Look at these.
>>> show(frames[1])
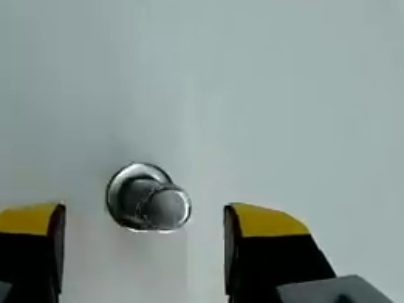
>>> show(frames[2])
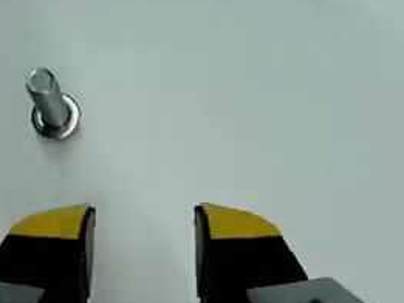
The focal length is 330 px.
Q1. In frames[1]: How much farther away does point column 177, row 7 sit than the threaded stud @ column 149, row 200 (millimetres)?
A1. 81

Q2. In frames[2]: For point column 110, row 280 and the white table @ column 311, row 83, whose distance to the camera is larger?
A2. white table @ column 311, row 83

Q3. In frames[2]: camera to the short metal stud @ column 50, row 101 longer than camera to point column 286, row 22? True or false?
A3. false

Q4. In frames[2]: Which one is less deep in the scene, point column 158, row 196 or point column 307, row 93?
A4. point column 158, row 196

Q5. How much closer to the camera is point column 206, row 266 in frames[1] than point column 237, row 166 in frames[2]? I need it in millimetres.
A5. 65

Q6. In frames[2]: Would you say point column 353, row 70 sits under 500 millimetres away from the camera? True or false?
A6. true

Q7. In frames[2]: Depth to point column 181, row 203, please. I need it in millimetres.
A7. 240

